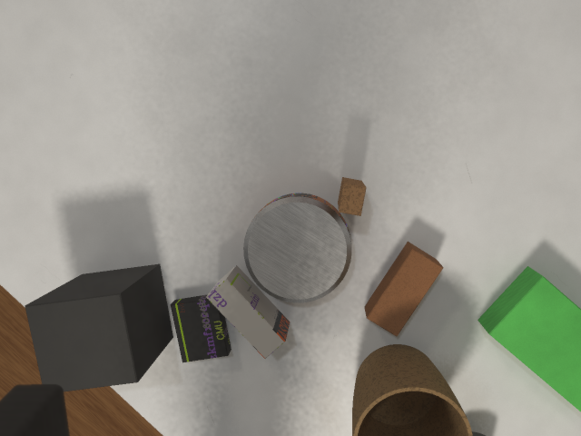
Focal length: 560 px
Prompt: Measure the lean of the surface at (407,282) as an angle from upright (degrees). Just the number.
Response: 90

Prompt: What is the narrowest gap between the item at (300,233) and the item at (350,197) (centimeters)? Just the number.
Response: 0.4

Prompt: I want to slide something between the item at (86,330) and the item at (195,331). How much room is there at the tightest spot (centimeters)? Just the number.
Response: 0.7

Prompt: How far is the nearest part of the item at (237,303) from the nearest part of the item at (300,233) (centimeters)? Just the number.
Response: 1.0

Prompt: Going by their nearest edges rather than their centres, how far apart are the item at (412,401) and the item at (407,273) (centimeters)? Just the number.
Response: 1.5

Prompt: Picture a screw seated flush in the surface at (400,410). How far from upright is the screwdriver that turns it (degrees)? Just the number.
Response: 0

